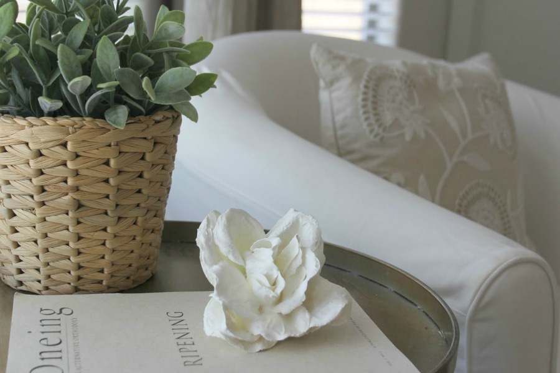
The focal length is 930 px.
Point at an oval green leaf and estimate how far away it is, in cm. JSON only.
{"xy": [107, 58], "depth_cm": 78.5}
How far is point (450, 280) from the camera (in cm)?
94.4
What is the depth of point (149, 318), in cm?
81.6
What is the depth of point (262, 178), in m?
1.103
